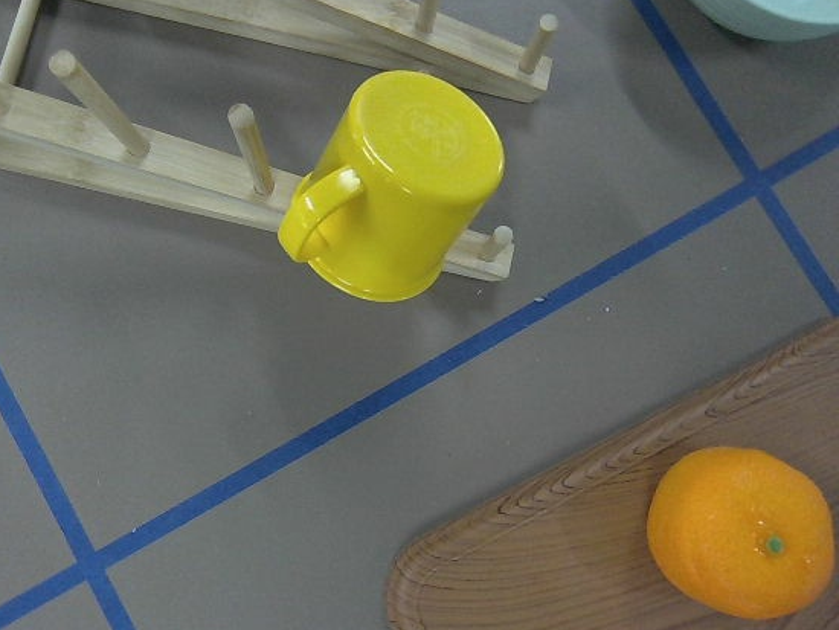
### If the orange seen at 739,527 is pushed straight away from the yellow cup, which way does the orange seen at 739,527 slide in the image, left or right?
Right

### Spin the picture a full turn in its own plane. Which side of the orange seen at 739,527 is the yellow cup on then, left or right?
Left

